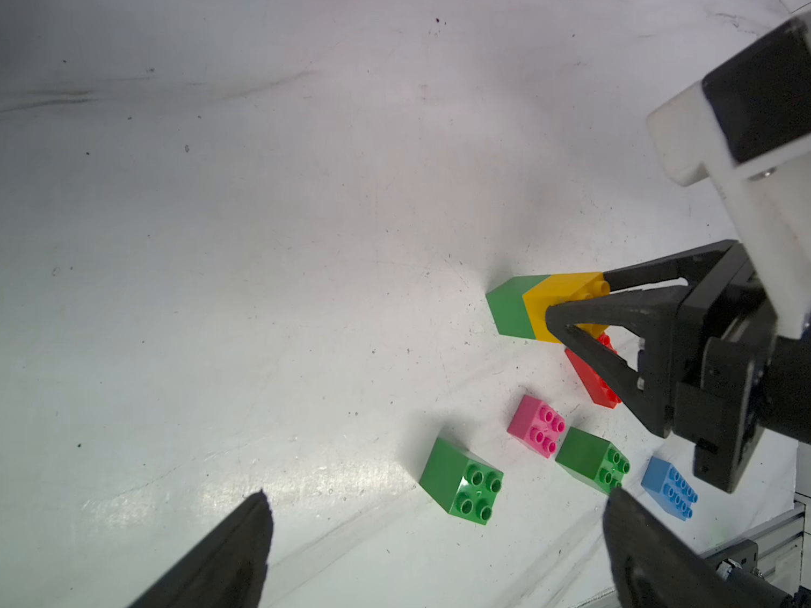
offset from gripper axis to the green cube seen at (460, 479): 23 mm right and 98 mm down
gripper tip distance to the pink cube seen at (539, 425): 200 mm
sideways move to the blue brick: 237 mm right
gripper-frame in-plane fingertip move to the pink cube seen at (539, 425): 87 mm right and 112 mm down
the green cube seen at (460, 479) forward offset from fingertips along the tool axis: 85 mm
